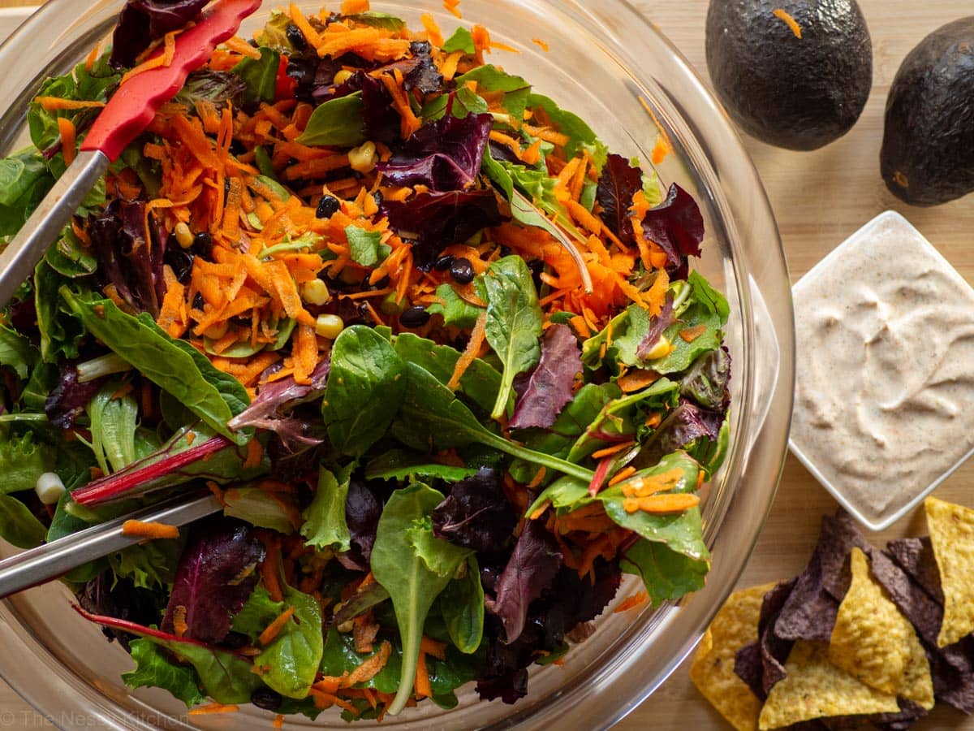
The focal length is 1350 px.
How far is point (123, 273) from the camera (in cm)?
42.2
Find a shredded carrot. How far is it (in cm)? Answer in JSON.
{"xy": [469, 351], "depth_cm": 42.2}
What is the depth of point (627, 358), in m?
0.422
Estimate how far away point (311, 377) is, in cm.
41.8
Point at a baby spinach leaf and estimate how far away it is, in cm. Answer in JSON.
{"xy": [406, 576], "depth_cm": 41.8}
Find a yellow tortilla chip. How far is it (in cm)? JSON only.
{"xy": [877, 639], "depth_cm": 54.2}
